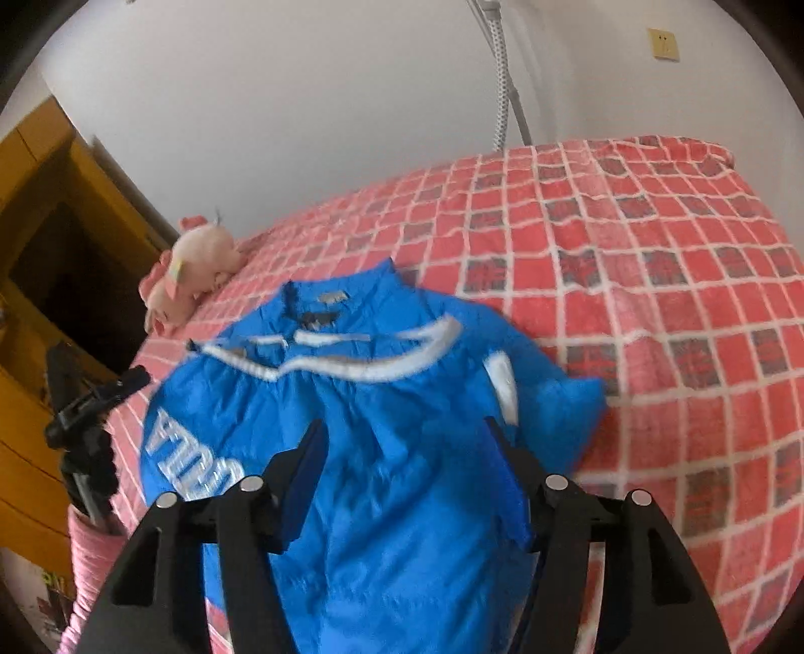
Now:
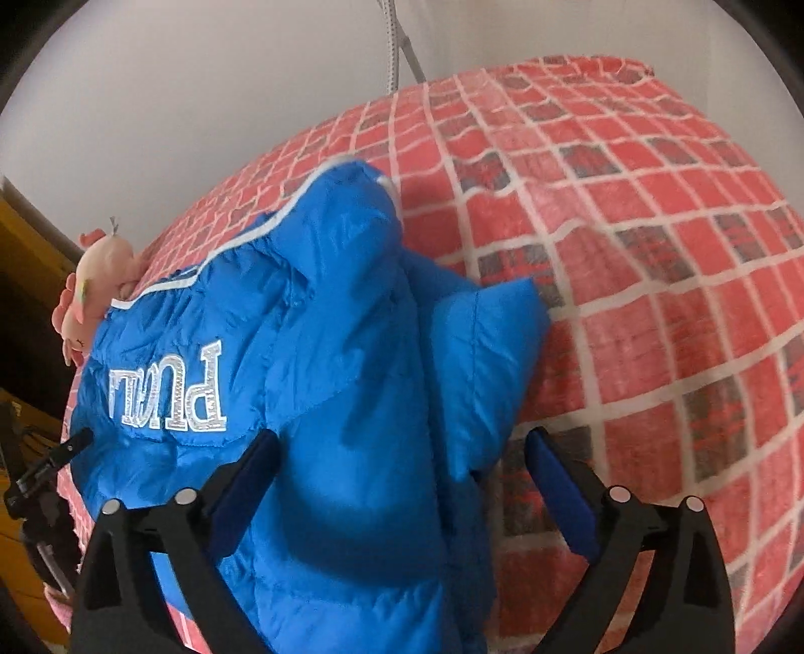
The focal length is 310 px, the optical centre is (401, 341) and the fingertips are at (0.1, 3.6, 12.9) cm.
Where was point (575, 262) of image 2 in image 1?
[635, 364]
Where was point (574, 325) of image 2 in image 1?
[623, 412]
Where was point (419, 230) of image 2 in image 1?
[525, 311]
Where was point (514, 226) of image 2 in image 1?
[598, 324]
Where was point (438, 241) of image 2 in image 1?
[539, 324]
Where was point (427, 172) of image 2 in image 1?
[536, 256]
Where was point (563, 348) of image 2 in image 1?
[611, 427]
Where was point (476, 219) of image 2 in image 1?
[570, 312]
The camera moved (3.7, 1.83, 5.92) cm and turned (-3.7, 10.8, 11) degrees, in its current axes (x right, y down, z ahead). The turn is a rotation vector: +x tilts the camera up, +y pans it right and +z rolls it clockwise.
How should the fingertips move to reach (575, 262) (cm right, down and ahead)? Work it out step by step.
In image 1: (635, 364)
Lens distortion: too large to triangulate
Estimated depth ≈ 15.0 cm
Right of the camera ≈ 9.8 cm
Down from the camera ≈ -4.4 cm
From the fingertips = (right, down, depth) − fingertips = (9.8, -4.4, 15.0) − (0.1, 3.6, 12.9) = (9.7, -8.0, 2.1) cm
Between the fingers? no
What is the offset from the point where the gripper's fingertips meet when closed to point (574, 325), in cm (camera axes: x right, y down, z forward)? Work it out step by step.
In image 1: (623, 412)
Lens distortion: too large to triangulate
Estimated depth ≈ 13.7 cm
Right of the camera ≈ 8.6 cm
Down from the camera ≈ -0.8 cm
From the fingertips = (right, down, depth) − fingertips = (8.6, -0.8, 13.7) − (0.1, 3.6, 12.9) = (8.5, -4.4, 0.8) cm
Between the fingers? no
